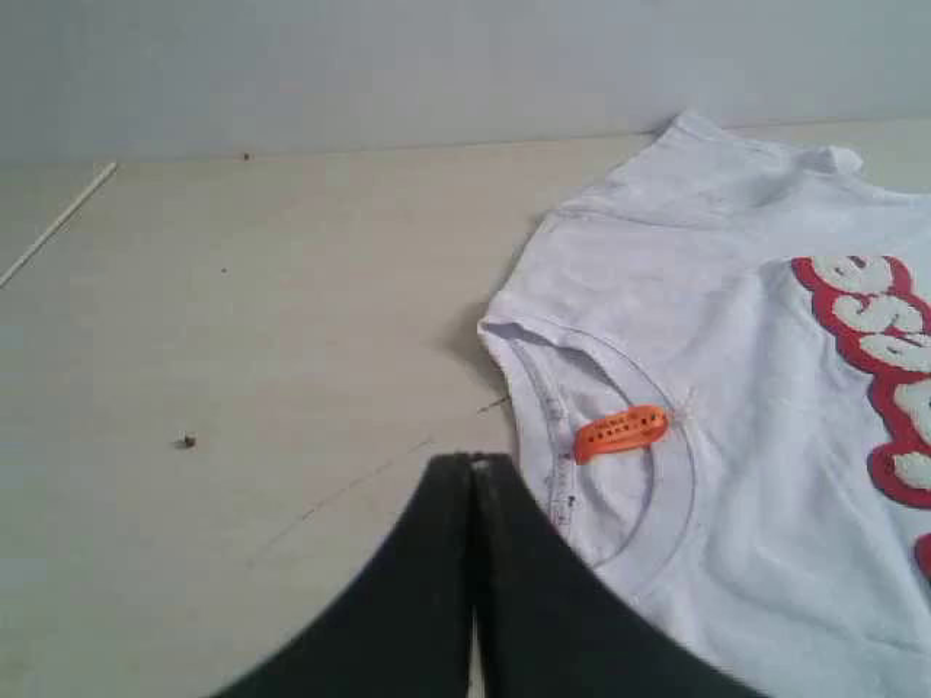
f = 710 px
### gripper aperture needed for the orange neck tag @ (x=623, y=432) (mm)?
Best guess: 19 mm.

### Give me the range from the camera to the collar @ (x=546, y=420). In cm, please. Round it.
It's 37 cm away.

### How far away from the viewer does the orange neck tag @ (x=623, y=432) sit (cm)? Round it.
The orange neck tag @ (x=623, y=432) sits about 35 cm away.

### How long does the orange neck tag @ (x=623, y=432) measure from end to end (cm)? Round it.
Probably 5 cm.

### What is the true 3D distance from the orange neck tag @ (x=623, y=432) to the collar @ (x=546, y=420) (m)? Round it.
0.04 m

